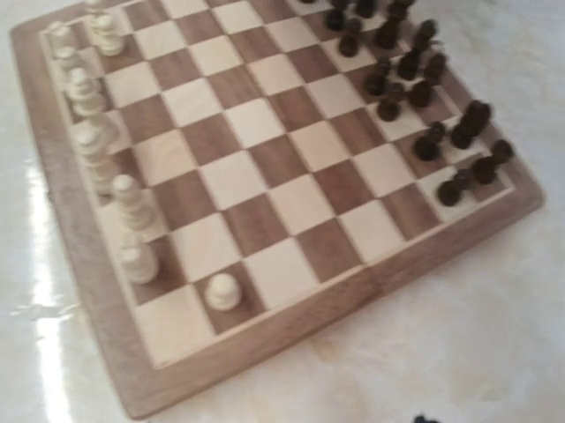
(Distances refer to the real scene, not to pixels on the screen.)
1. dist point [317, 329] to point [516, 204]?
6.2 in
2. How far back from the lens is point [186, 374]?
8.3 in
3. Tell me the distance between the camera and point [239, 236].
9.5 in
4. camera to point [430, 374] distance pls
9.7 in
